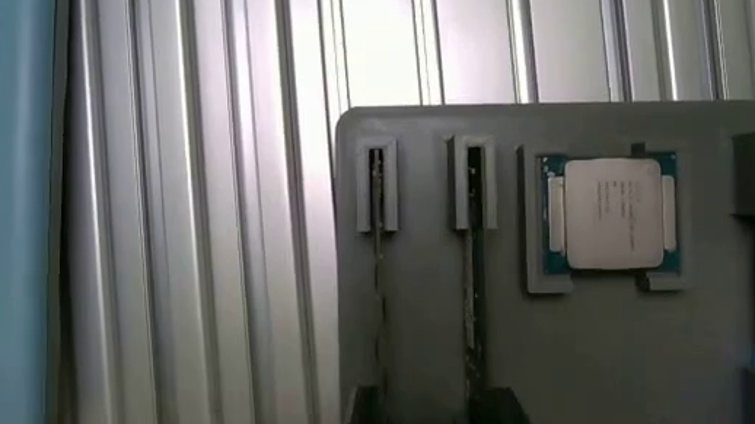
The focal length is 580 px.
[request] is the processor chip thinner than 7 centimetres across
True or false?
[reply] True.
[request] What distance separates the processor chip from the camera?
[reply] 21.7 centimetres.
